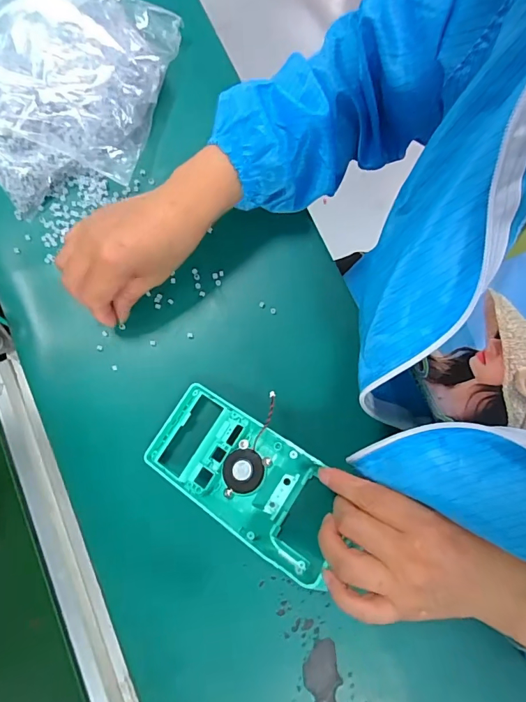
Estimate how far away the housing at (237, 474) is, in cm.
34.3
